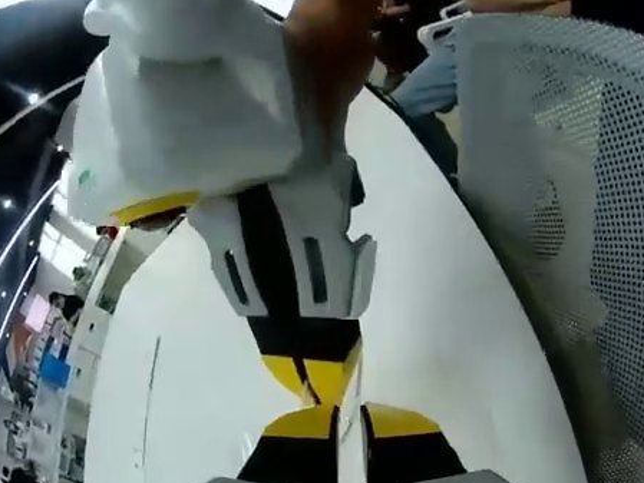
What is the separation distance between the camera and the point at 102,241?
3.710 meters

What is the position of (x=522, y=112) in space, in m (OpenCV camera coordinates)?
(0.130, -0.089, 0.156)

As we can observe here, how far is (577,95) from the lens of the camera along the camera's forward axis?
10.6 centimetres

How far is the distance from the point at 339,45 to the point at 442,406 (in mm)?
219

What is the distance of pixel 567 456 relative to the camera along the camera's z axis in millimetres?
99

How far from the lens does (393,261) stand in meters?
0.283

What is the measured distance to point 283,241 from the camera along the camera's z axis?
0.503 feet

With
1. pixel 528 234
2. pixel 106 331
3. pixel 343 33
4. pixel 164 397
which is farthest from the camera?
pixel 106 331

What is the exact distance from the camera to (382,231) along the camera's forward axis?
0.317 m

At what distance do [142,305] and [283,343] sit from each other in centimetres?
78.7

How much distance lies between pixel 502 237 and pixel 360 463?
0.216 metres

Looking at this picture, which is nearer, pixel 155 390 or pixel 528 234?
pixel 528 234

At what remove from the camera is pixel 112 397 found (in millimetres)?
596

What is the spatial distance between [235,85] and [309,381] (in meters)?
0.140

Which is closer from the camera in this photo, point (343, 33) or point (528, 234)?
point (343, 33)

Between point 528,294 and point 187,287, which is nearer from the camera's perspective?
point 528,294

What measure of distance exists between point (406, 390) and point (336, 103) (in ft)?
0.645

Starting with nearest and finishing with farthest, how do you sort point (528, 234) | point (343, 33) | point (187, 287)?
point (343, 33) < point (528, 234) < point (187, 287)

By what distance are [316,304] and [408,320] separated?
0.135 metres

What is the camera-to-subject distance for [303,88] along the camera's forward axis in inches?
3.52

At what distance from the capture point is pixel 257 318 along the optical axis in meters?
0.149

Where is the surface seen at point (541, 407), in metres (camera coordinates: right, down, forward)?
(0.136, 0.102, 0.131)

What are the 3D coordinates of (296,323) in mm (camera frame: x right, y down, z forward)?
(-13, 41, 151)
